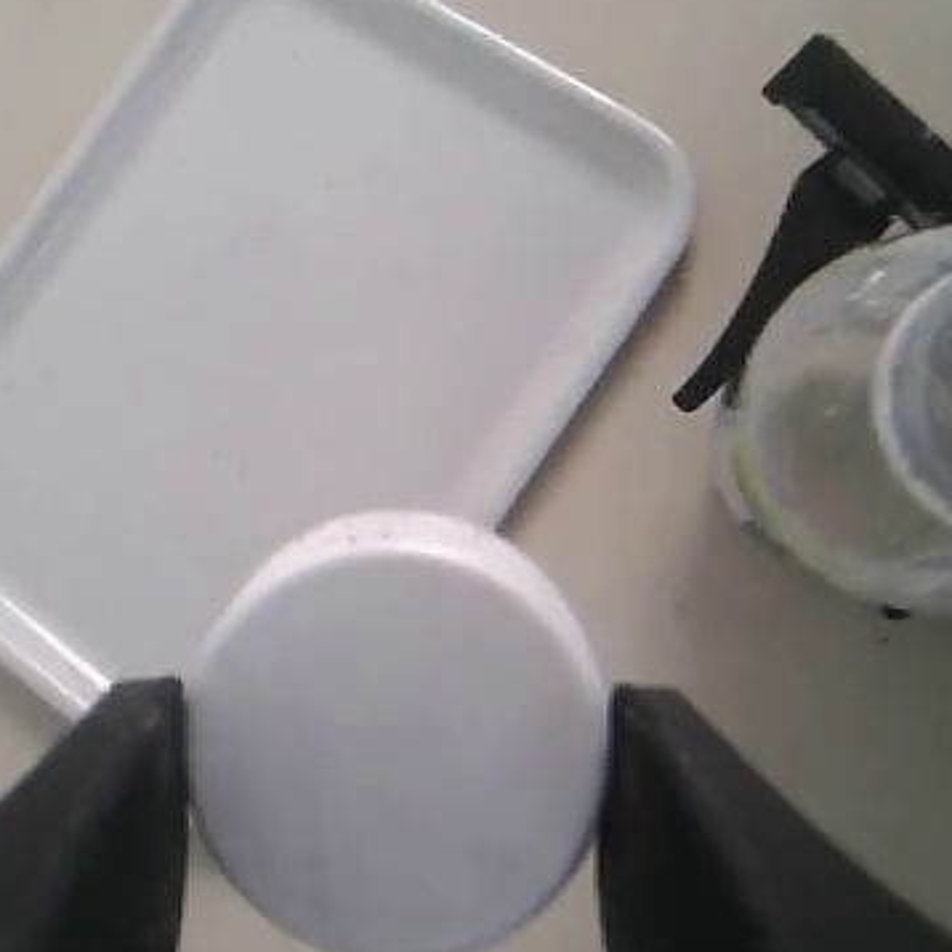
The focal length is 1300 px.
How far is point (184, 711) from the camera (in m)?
0.114
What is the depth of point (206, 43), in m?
0.446
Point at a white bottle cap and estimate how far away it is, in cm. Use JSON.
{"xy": [400, 737], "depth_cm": 10.9}
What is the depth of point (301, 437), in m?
0.416
